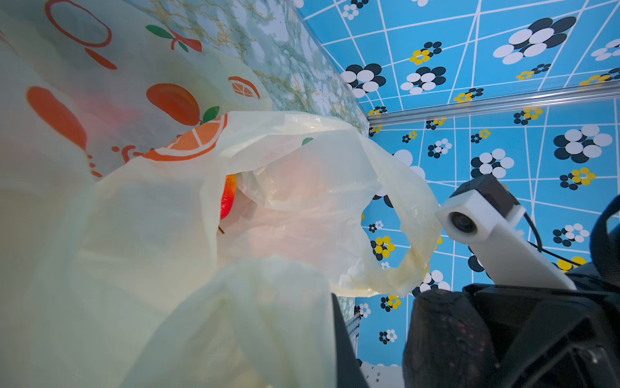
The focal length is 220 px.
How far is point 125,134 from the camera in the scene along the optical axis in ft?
0.601

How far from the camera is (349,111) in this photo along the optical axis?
0.714m

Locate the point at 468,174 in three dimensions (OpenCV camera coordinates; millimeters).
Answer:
(490, -19, 740)

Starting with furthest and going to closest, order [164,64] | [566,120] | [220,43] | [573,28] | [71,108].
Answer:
[566,120]
[573,28]
[220,43]
[164,64]
[71,108]

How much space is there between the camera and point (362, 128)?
82.2 centimetres

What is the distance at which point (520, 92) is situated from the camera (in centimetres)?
68.0

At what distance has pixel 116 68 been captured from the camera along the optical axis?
0.594 feet

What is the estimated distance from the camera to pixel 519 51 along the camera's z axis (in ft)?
1.783

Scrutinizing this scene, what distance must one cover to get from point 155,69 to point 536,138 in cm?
93.8

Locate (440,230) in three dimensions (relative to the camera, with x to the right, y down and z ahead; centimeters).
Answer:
(10.4, 4.2, 19.5)

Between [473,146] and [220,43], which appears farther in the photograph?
[473,146]

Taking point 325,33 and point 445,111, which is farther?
point 445,111

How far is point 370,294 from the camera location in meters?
0.222

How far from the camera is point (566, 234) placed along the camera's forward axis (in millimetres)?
597

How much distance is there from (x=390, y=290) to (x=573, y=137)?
0.813 metres

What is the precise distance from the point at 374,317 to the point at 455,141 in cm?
66.2

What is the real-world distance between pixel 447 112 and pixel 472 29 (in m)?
0.320
